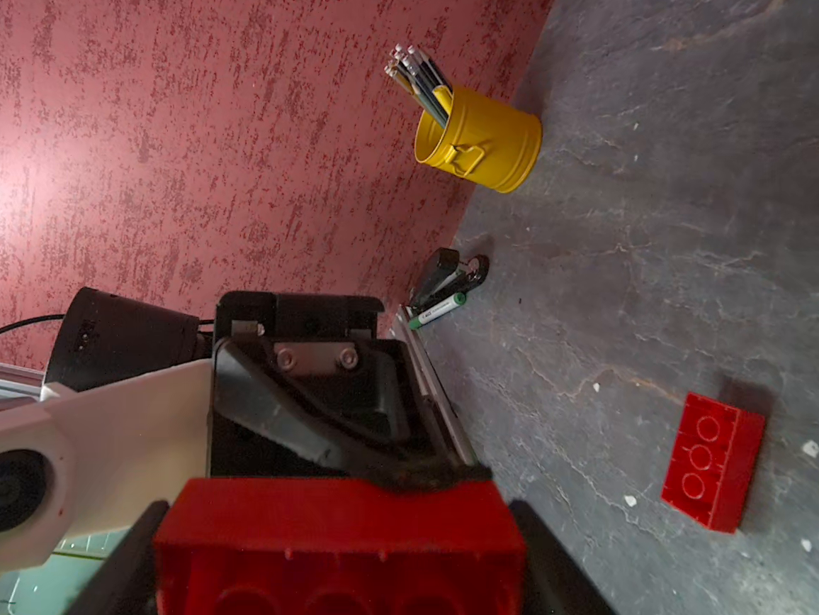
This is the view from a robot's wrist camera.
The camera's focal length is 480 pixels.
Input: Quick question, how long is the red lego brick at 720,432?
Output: 0.063m.
